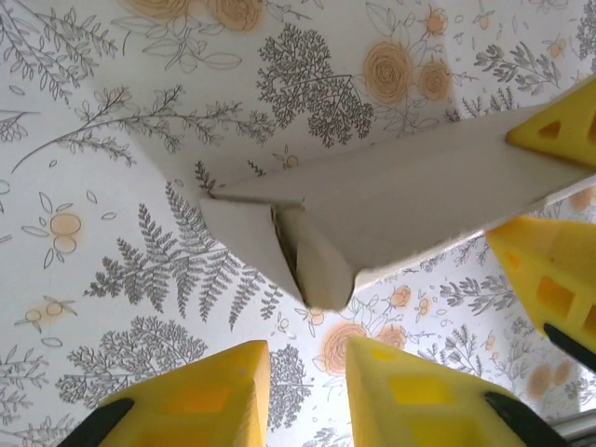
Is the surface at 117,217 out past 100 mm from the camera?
yes
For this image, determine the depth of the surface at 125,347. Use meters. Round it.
approximately 0.20 m
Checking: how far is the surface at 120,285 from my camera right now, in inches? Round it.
approximately 8 in
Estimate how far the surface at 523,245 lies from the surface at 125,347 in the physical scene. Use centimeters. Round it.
approximately 20 cm
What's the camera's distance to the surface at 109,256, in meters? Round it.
approximately 0.19 m
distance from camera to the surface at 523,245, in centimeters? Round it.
approximately 11 cm
